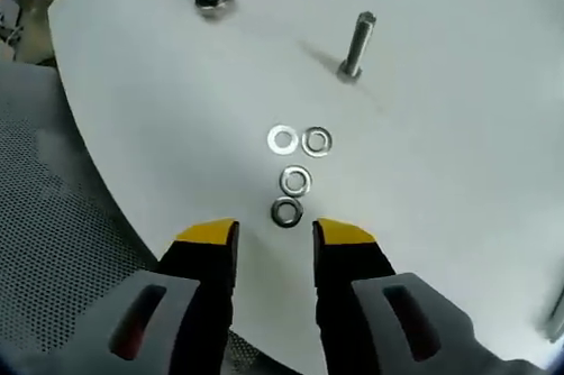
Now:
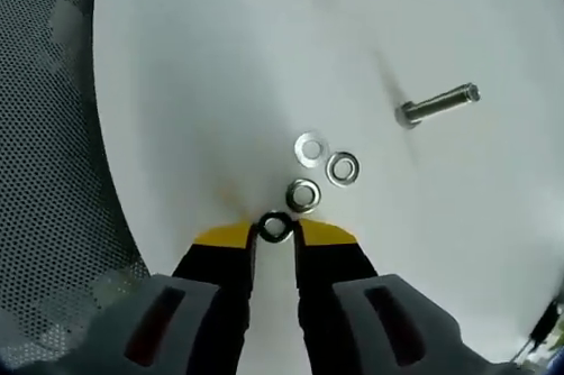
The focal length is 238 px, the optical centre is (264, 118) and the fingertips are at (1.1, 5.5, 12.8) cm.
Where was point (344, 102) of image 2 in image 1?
[289, 91]
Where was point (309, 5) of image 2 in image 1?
[229, 35]
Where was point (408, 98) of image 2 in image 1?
[341, 59]
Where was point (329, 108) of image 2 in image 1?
[280, 101]
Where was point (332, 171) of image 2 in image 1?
[309, 147]
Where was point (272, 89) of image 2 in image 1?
[229, 110]
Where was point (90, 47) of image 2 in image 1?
[83, 151]
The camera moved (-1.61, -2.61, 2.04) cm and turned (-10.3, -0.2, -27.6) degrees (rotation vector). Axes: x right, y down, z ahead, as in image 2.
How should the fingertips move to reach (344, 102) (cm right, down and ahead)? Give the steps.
In image 1: (289, 91)
Lens distortion: small
Corrected for the turn = (289, 91) rotated by (10.3, 0.2, 27.6) degrees = (311, 64)
Parallax in y = 64 - 102 = -38 px
Pixels from centre = 64 - 118 = -54 px
Depth = (focal length * move down - pixels from centre * move ahead) / parallax = (238 * (-2.61) - (-54) * 2.04) / (-38) = (-621.18 - (-110.16)) / (-38) = -511.02 / (-38) = 13.4 cm
Right of the camera ≈ 4.7 cm
Down from the camera ≈ -0.9 cm
From the fingertips = (right, down, depth) - fingertips = (4.7, -0.9, 13.4) - (1.1, 5.5, 12.8) = (3.6, -6.4, 0.6) cm
Between the fingers? no
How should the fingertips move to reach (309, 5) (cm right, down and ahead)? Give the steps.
In image 1: (229, 35)
Lens distortion: too large to triangulate
Depth by eye ≈ 14.5 cm
Right of the camera ≈ 3.0 cm
Down from the camera ≈ -7.6 cm
From the fingertips = (right, down, depth) - fingertips = (3.0, -7.6, 14.5) - (1.1, 5.5, 12.8) = (1.9, -13.1, 1.7) cm
Between the fingers? no
